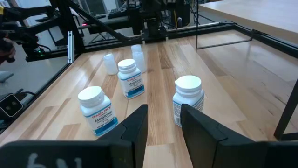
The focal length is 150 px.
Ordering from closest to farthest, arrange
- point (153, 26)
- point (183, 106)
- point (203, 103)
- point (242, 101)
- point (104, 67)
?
point (183, 106) < point (203, 103) < point (242, 101) < point (104, 67) < point (153, 26)

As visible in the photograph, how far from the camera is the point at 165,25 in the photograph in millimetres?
730

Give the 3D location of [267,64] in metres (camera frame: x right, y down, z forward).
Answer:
(0.308, -0.052, 0.394)

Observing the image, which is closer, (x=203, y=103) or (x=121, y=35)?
(x=203, y=103)

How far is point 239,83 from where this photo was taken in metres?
0.347

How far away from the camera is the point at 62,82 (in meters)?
0.498

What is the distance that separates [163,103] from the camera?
330 mm

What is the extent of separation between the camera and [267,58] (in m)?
0.420

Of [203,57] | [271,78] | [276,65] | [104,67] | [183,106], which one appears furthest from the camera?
[104,67]

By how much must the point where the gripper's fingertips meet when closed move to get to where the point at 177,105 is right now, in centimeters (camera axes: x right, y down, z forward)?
(3.3, 1.4, 13.2)

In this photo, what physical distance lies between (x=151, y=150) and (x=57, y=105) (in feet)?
0.953

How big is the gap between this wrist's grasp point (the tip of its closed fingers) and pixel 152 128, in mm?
178

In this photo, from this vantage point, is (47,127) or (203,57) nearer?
(47,127)

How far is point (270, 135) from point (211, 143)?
0.235 metres

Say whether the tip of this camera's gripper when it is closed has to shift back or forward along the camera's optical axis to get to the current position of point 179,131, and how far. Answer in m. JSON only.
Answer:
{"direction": "forward", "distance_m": 0.153}

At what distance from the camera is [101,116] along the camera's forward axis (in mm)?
260

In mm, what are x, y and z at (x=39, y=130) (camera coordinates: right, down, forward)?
(-236, 97, 317)

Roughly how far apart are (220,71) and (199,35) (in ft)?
1.134

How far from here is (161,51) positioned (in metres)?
0.589

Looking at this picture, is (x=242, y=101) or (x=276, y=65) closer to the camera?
(x=242, y=101)

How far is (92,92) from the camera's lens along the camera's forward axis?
25.1cm

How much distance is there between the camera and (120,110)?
0.334m

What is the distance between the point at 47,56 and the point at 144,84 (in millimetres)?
655

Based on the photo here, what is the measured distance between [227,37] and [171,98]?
43.6 cm

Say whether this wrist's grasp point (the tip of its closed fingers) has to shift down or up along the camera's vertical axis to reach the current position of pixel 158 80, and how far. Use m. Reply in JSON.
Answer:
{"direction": "up", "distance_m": 0.031}

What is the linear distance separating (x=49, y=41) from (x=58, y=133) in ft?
2.478

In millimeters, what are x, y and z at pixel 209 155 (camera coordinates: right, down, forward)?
(26, 31, 66)
